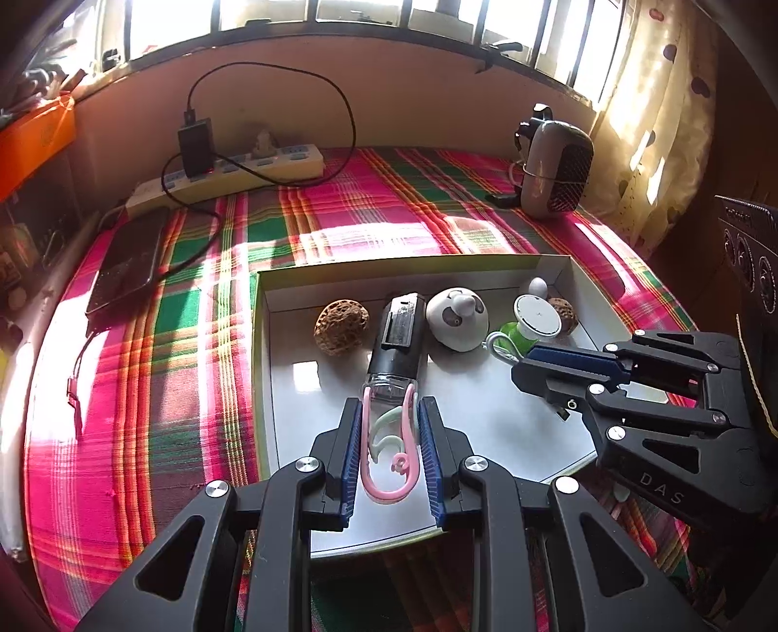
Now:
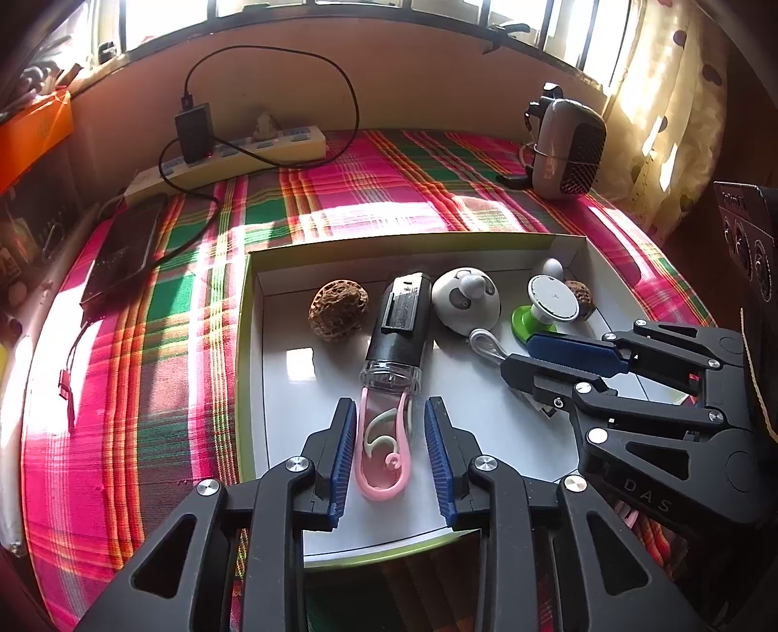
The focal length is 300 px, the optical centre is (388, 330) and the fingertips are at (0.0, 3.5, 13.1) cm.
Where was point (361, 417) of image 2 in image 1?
[365, 422]
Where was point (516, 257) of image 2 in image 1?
[504, 277]
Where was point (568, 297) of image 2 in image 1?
[551, 315]
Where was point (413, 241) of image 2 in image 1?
[408, 264]
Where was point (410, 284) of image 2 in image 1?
[407, 304]
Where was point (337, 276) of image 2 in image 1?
[339, 296]
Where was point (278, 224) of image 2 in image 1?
[280, 243]
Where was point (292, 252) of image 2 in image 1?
[298, 272]
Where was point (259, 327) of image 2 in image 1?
[267, 342]
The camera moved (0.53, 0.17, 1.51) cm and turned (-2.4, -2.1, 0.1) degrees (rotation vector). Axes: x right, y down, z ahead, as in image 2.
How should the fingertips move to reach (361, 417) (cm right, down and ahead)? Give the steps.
Same point in image 1: (365, 422)
Lens distortion: small
Without the rotation = (365, 422) rotated by (2.4, 2.1, -0.1) degrees = (376, 408)
Disparity in x = 376 - 361 = 15 px
Pixels from centre = 376 - 388 = -12 px
Depth = (focal length * move right - pixels from centre * move ahead) / disparity = (300 * 0.53 - (-12) * 1.51) / 15 = (159 - (-18.12)) / 15 = 177.12 / 15 = 11.8 cm
Right of the camera ≈ -1.1 cm
Down from the camera ≈ 3.6 cm
From the fingertips = (right, down, depth) - fingertips = (-1.1, 3.6, 11.8) - (0.0, 3.5, 13.1) = (-1.1, 0.1, -1.3) cm
Between the fingers? yes
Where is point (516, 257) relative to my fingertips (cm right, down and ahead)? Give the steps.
Same point in image 1: (504, 277)
Lens distortion: small
Without the rotation = (504, 277) rotated by (2.4, 2.1, -0.1) degrees = (518, 263)
Disparity in y = 263 - 257 = 6 px, too small to triangulate
Depth ≈ 19.6 cm
Right of the camera ≈ 9.1 cm
Down from the camera ≈ -5.2 cm
From the fingertips = (right, down, depth) - fingertips = (9.1, -5.2, 19.6) - (0.0, 3.5, 13.1) = (9.1, -8.7, 6.5) cm
Between the fingers? no
